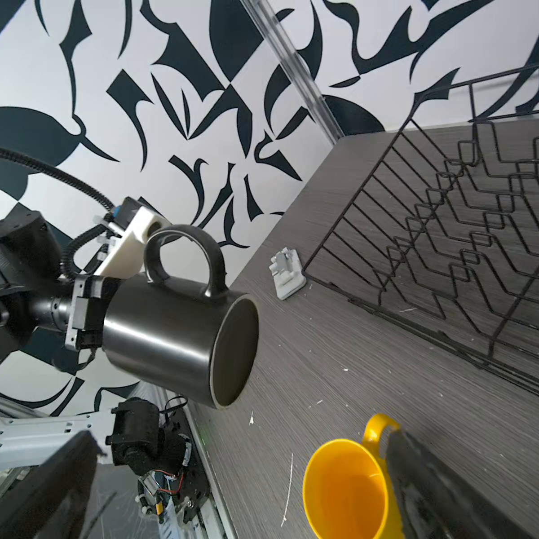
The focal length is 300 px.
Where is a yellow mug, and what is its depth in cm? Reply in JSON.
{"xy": [350, 502], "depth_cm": 32.3}
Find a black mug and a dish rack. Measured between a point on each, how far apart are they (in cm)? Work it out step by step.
Black mug: at (179, 326), depth ≈ 20.0 cm
Dish rack: at (509, 236), depth ≈ 37.9 cm
Offset in the image plane ≈ 38.5 cm
Depth offset = 37.9 - 20.0 = 17.9 cm
Total distance = √(offset in the image plane² + depth offset²) = √(38.5² + 17.9²) = 42.5 cm
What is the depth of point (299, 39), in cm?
69.3
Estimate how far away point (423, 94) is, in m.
0.586
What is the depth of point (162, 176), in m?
0.712
